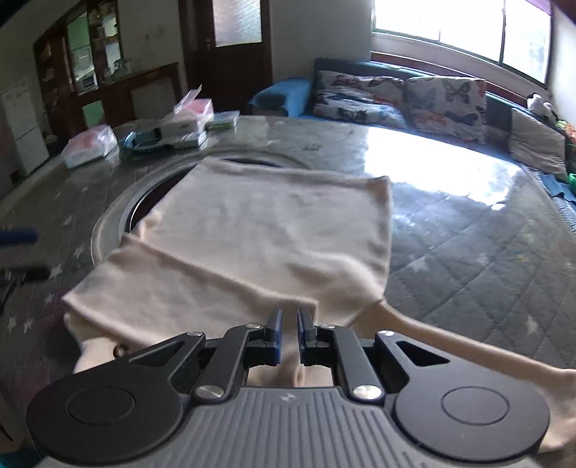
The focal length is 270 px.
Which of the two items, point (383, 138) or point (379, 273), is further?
point (383, 138)

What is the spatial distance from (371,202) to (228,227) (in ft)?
0.546

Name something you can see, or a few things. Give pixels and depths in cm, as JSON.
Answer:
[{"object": "sweater", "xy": [259, 230], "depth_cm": 27.7}, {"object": "sleeve", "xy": [450, 338], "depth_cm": 16.6}]

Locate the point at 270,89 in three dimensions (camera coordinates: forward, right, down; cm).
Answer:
(133.6, -10.2, -91.9)

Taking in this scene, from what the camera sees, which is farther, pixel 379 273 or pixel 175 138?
pixel 175 138

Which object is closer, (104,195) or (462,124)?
(104,195)

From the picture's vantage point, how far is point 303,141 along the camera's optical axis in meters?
0.449

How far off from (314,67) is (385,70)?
1.706 feet

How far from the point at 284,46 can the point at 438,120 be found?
4.196ft

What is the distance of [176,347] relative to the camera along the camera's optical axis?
0.265ft

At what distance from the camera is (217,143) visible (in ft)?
1.514

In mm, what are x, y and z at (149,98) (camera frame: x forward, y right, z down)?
(2079, -1373, -1503)

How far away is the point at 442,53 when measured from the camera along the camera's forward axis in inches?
65.83

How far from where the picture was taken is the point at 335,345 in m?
0.084

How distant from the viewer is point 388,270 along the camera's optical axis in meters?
0.233

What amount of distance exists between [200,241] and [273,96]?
1.271 metres

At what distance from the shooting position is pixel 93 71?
2.649 metres

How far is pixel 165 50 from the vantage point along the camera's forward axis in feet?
5.956
